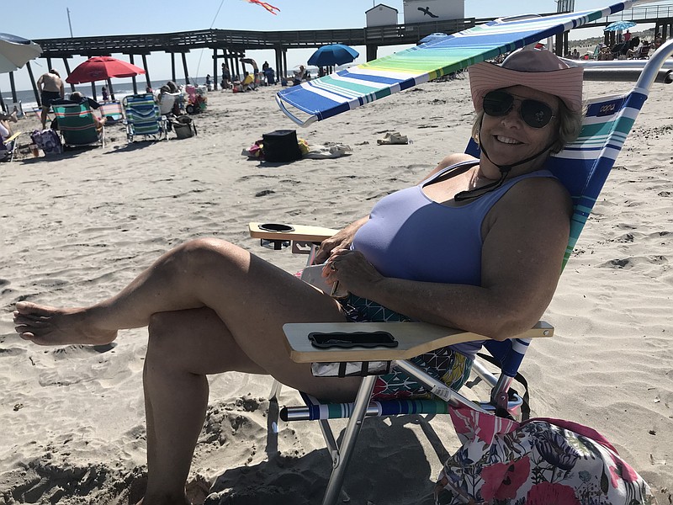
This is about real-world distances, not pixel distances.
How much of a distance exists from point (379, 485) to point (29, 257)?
3.72 m

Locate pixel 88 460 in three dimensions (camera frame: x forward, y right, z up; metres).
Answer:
(2.12, -0.95, -0.80)

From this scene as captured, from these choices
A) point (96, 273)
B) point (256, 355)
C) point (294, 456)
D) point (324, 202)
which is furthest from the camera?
point (324, 202)

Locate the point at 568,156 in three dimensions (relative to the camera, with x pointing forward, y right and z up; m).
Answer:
(1.83, 0.77, 0.32)

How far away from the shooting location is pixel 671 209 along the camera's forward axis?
4.23 meters

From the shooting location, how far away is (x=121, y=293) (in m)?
1.78

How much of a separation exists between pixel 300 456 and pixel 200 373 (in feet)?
2.20

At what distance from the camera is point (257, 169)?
734cm

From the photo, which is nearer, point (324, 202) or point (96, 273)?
point (96, 273)

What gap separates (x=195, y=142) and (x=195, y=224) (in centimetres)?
582

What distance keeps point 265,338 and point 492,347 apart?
2.79 feet

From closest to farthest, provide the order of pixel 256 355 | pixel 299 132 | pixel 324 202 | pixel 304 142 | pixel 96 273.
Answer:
pixel 256 355
pixel 96 273
pixel 324 202
pixel 304 142
pixel 299 132

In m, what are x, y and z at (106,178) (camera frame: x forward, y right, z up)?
(7.57, -3.14, 1.01)

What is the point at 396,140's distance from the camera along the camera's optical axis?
8.27 metres

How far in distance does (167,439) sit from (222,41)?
3880cm

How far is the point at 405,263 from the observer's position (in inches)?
70.2

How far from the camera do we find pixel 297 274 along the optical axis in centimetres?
237

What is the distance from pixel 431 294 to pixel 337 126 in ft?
32.0

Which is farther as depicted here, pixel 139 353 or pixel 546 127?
pixel 139 353

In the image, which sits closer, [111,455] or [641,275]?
[111,455]

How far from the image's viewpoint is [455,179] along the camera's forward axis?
2107 mm

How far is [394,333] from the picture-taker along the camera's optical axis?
4.84 ft

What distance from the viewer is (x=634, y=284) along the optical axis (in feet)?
10.5
